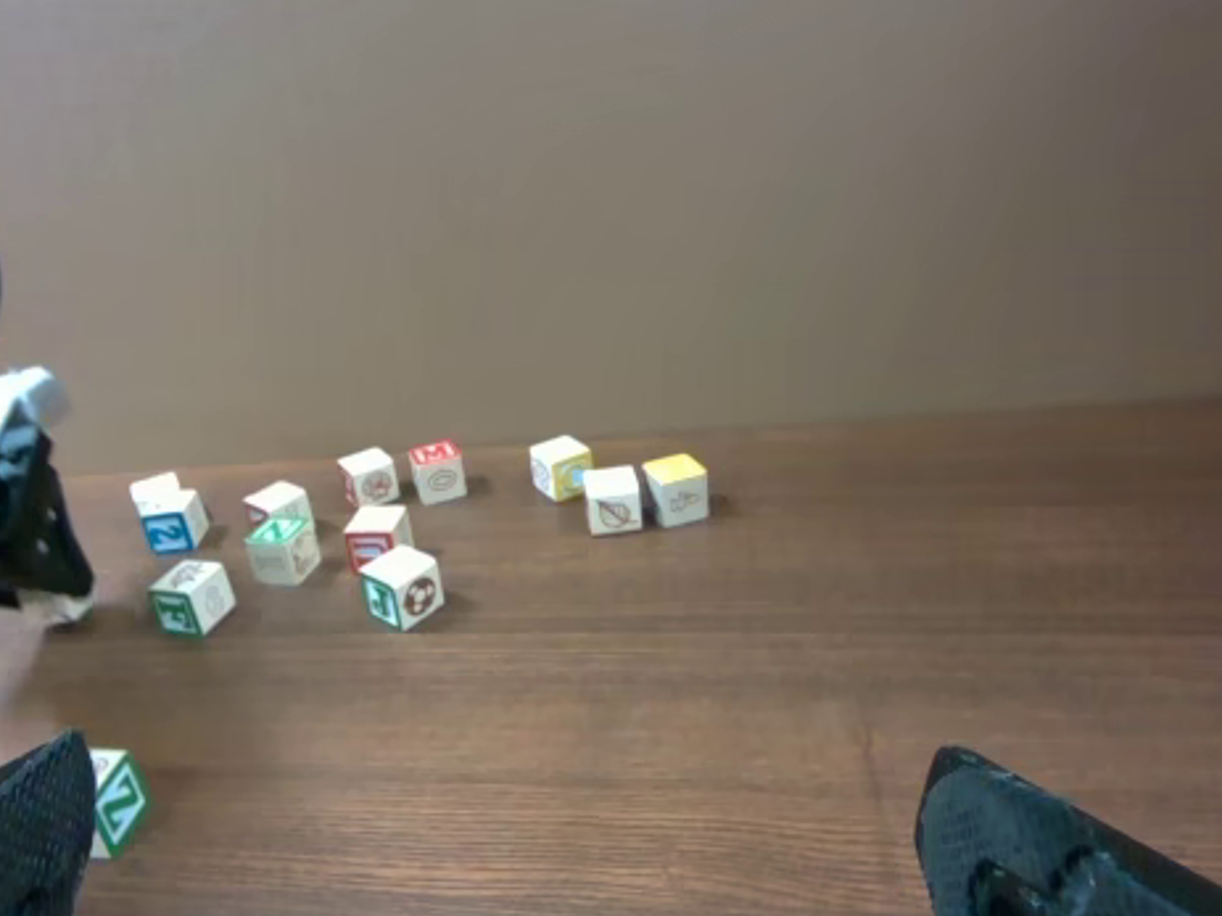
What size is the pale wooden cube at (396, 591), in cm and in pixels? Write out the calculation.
Real span ≈ 4.3 cm
Endpoints: (371, 609), (437, 565)
Span in pixels = √((437 - 371)² + (609 - 565)²) = 79 px
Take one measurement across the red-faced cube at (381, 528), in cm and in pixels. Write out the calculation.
Real span ≈ 3.9 cm
Endpoints: (346, 545), (408, 516)
Span in pixels = √((408 - 346)² + (545 - 516)²) = 68 px
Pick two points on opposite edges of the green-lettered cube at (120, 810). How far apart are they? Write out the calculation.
Real span ≈ 4.1 cm
Endpoints: (119, 750), (122, 850)
Span in pixels = √((122 - 119)² + (850 - 750)²) = 100 px
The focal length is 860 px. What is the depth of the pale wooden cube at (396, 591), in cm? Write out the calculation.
Distance = focal length × real span / span in pixels = 860 × 4.3 / 79 = 46.8 cm
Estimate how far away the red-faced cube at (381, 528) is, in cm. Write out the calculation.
Distance = focal length × real span / span in pixels = 860 × 3.9 / 68 = 49.3 cm
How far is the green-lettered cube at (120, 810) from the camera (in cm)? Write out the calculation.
Distance = focal length × real span / span in pixels = 860 × 4.1 / 100 = 35.3 cm
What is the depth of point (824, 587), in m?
0.43
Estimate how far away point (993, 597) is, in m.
0.41
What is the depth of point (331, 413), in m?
0.66
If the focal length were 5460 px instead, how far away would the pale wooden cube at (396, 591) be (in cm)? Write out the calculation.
Distance = focal length × real span / span in pixels = 5460 × 4.3 / 79 = 297.2 cm
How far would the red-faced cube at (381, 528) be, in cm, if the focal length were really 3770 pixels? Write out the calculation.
Distance = focal length × real span / span in pixels = 3770 × 3.9 / 68 = 216.2 cm
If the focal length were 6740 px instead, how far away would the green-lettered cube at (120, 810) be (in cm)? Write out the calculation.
Distance = focal length × real span / span in pixels = 6740 × 4.1 / 100 = 276.3 cm
